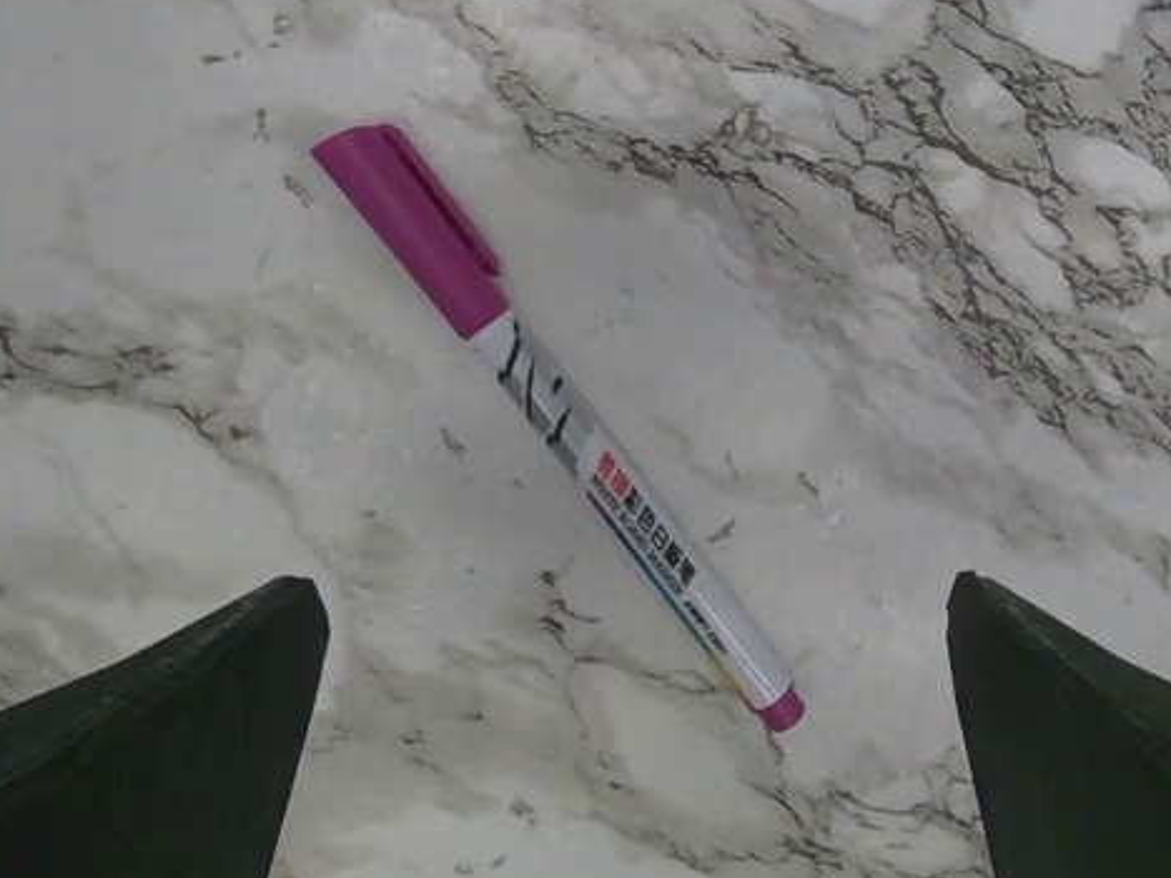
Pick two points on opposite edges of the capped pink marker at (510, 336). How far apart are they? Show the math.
True size ≈ 13.9 cm
Edges: (346, 128), (804, 709)
Apparent size = √((804 − 346)² + (709 − 128)²) = 740 px
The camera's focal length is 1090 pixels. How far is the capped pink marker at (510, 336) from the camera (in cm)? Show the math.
Depth = focal length × true size / apparent size = 1090 × 13.9 / 740 = 20.5 cm
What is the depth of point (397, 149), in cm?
19.0
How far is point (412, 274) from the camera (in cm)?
19.4
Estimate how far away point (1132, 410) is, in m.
0.213
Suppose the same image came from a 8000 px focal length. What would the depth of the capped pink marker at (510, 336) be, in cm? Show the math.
Depth = focal length × true size / apparent size = 8000 × 13.9 / 740 = 150.3 cm
